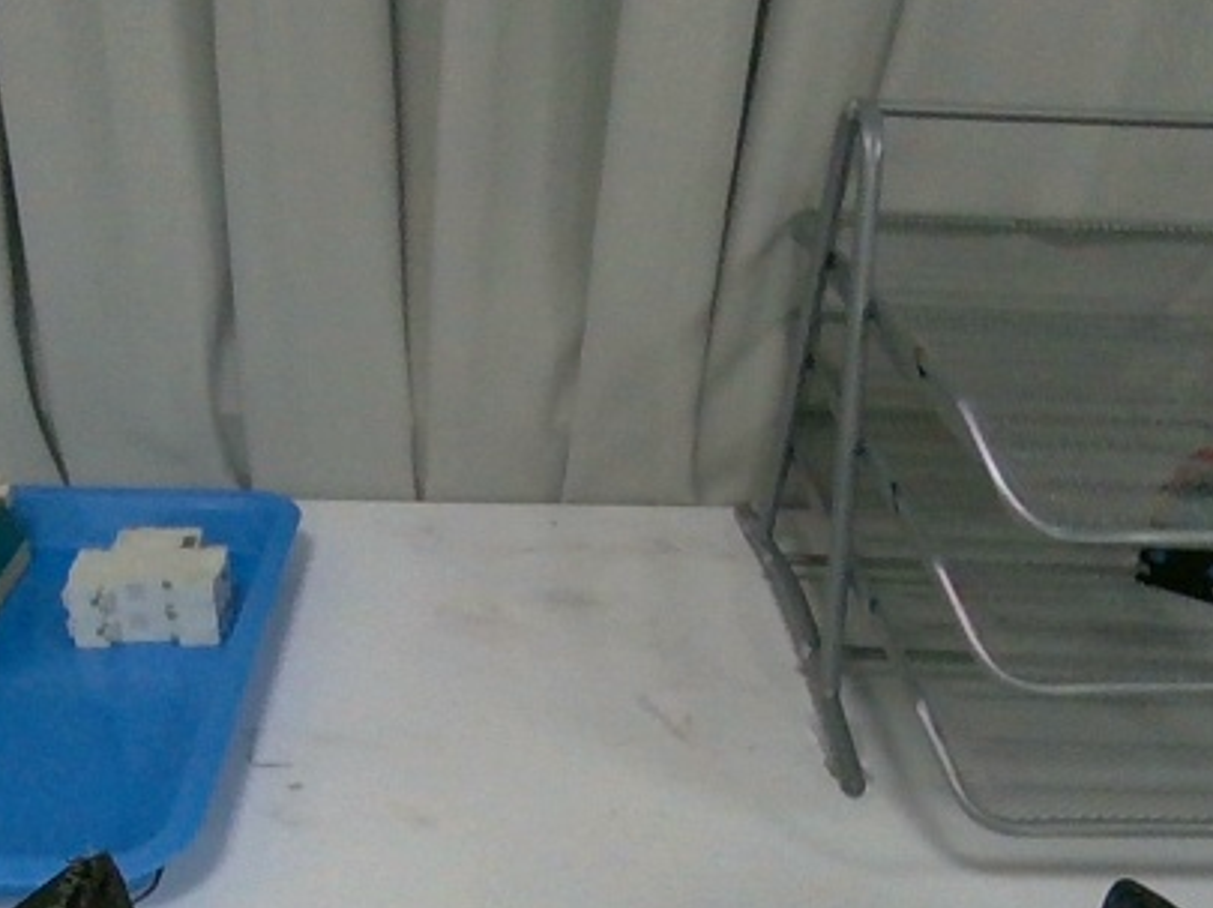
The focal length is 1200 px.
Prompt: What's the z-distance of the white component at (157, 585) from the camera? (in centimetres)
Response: 60.2 cm

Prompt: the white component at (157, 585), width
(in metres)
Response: 0.081 m

